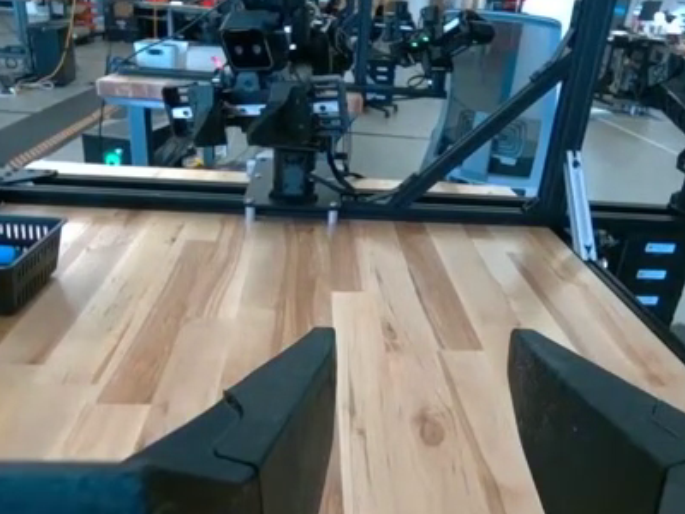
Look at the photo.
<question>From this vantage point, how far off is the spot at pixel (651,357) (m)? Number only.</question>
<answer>0.490</answer>
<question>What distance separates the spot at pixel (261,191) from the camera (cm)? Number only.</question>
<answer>76.8</answer>
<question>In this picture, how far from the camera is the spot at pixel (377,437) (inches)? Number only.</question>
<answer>15.2</answer>
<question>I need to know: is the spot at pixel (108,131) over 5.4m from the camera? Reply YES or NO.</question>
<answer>NO</answer>
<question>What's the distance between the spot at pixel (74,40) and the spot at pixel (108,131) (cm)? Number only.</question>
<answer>183.2</answer>
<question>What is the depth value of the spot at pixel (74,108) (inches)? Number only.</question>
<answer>171.2</answer>
